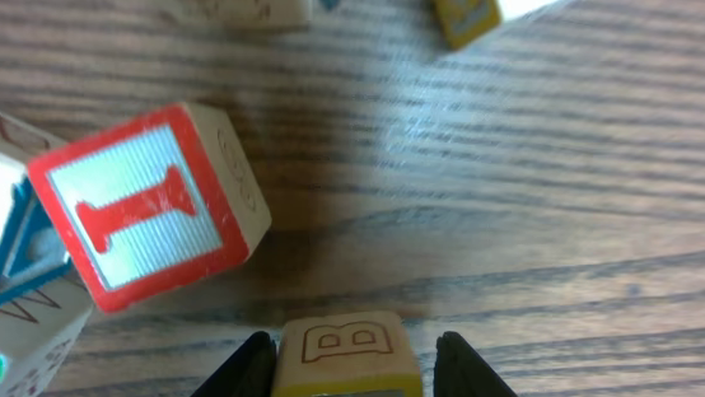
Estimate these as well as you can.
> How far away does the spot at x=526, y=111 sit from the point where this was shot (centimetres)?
10.2 centimetres.
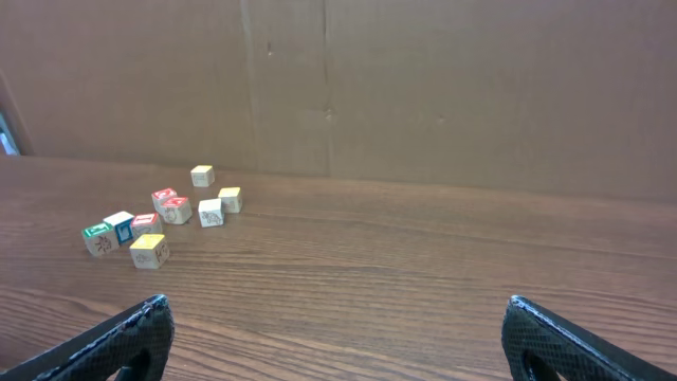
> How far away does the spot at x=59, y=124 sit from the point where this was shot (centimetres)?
80.6 centimetres.
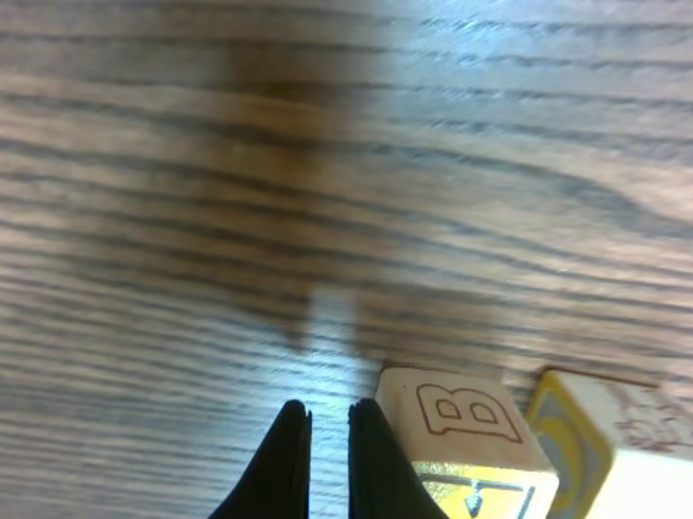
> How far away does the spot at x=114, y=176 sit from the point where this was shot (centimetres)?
9.4 centimetres.
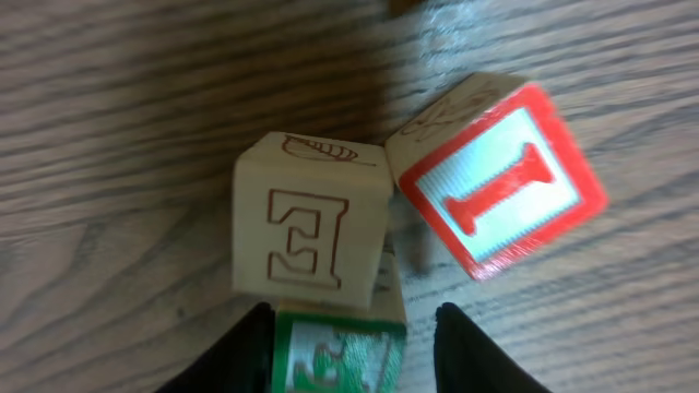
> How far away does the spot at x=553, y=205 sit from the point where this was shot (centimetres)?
6.6 centimetres.
